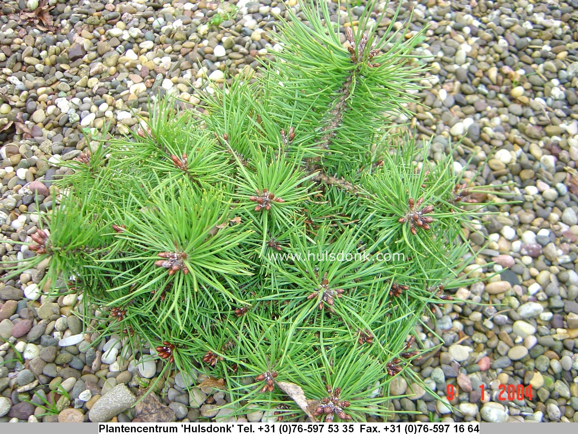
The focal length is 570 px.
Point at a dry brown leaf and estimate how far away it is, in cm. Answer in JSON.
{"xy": [299, 398], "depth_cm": 47.8}
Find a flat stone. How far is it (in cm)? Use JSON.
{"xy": [112, 404], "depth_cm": 53.6}
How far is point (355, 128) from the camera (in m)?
0.513
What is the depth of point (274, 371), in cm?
49.1
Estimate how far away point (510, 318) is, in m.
0.653
